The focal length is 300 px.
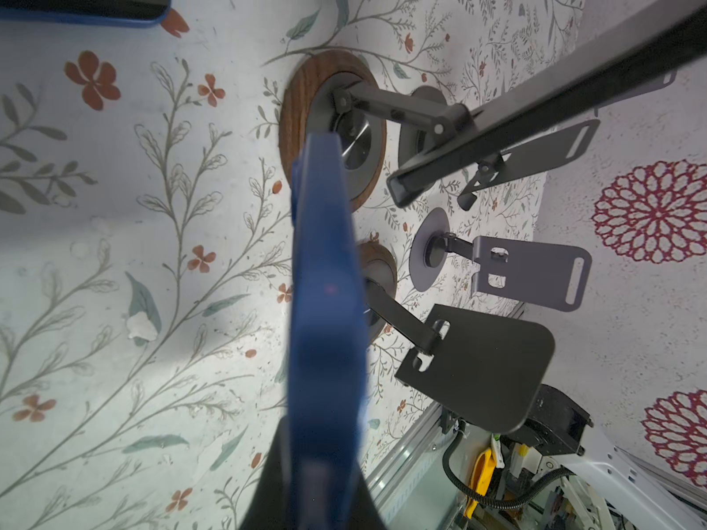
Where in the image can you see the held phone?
[323,298]

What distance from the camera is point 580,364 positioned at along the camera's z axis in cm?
75.7

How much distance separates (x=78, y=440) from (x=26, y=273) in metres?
0.077

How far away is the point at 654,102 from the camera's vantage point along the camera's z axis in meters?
0.569

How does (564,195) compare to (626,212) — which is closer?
(626,212)

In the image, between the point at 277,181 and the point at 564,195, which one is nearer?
the point at 277,181

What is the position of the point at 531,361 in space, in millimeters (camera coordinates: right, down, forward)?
(99, 51, 185)

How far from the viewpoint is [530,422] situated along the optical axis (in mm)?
474

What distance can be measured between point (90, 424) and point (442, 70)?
33.7 centimetres

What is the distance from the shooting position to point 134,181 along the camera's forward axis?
11.4 centimetres

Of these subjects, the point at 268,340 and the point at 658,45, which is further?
the point at 268,340

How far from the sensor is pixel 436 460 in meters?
0.551

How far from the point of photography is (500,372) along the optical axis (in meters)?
0.192

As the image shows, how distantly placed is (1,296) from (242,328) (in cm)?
10.5

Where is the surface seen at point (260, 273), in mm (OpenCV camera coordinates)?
(-58, 5, 174)

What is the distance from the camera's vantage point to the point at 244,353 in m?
0.179

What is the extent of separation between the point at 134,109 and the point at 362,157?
0.425 ft

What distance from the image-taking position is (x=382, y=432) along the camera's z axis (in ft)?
1.175
